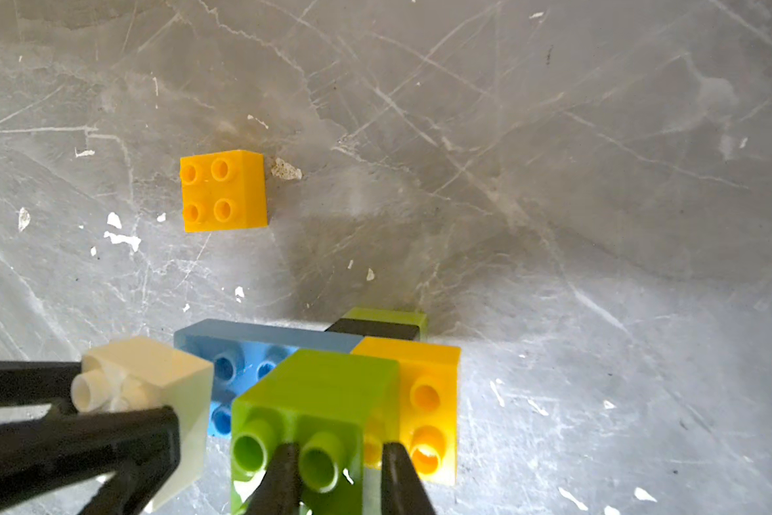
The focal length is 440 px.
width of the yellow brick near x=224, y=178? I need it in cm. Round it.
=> 3
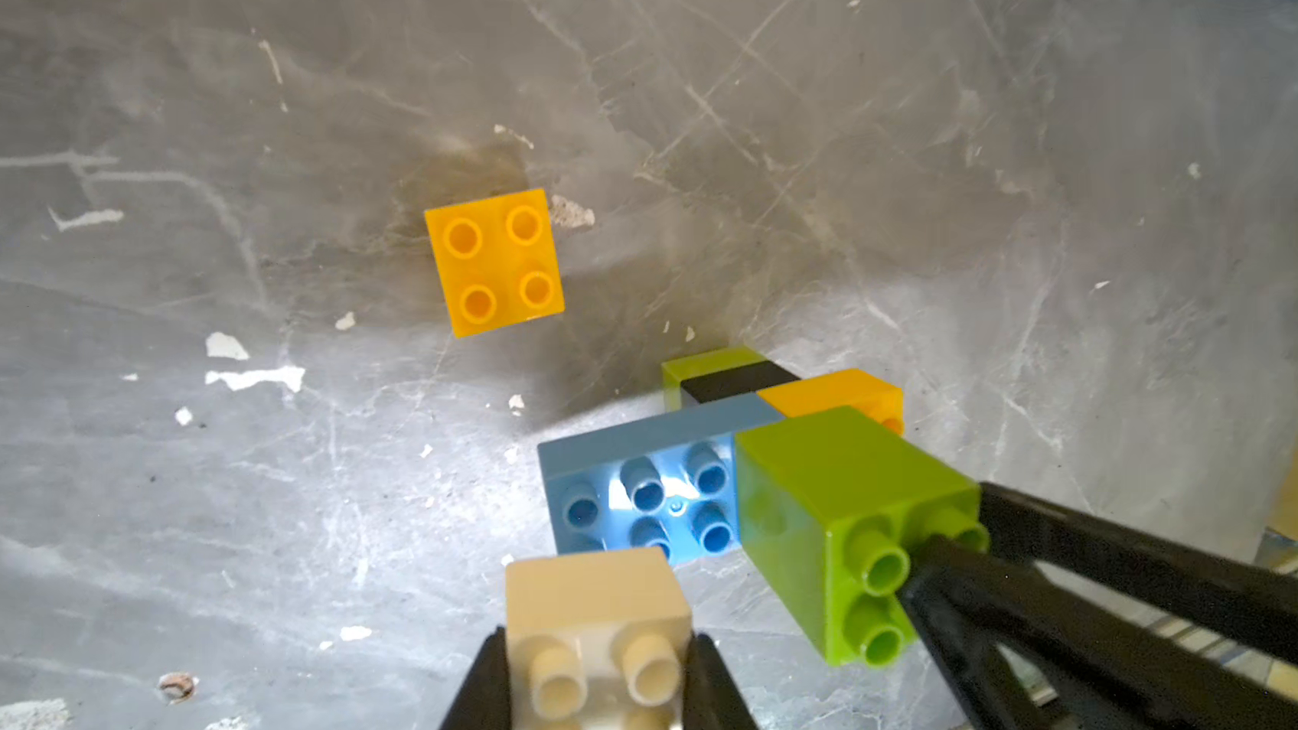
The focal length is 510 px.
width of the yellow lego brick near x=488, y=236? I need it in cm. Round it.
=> 3
